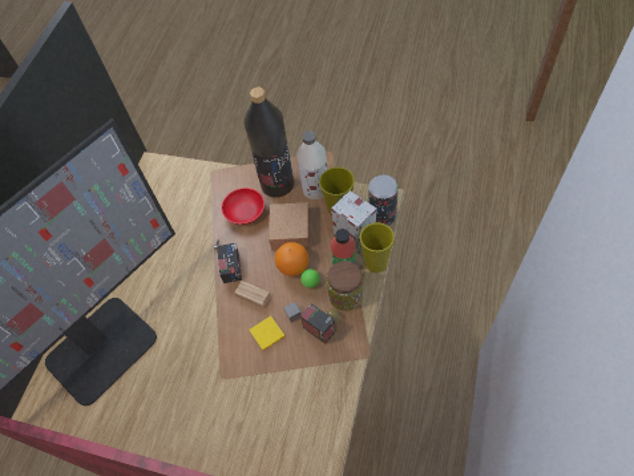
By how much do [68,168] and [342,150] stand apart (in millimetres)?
1920

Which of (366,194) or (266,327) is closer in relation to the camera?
(266,327)

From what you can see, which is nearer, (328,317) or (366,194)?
(328,317)

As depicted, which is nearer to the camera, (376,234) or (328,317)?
(328,317)

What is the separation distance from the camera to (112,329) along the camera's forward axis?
4.162ft

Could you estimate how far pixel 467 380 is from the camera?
2.10 metres

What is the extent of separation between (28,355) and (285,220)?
0.62 metres

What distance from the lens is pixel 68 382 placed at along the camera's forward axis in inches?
47.52

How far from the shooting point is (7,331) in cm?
99.5

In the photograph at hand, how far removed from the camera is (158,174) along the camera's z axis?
1.51m

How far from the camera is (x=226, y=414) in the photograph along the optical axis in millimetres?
1155

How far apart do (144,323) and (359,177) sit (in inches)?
61.77

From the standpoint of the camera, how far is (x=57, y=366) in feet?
4.03

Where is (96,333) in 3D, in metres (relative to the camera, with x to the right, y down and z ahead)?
(-0.483, 0.208, 1.214)

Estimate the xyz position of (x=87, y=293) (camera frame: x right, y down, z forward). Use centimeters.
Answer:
(-45.8, 10.9, 110.8)

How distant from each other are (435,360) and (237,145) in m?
1.41

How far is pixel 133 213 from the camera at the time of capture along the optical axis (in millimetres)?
1093

